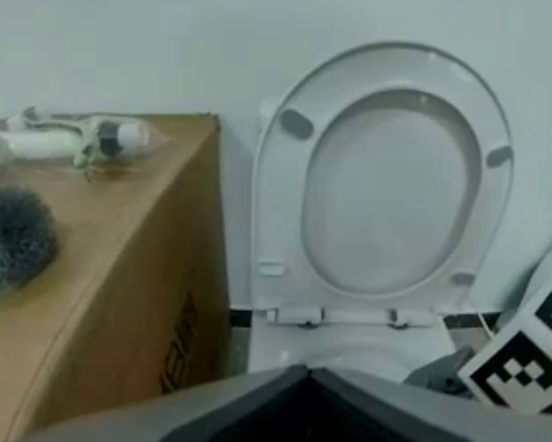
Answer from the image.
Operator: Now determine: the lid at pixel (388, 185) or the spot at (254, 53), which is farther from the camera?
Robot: the spot at (254, 53)
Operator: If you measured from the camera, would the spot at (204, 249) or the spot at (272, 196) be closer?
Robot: the spot at (272, 196)
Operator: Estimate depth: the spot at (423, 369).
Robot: 24.9 cm
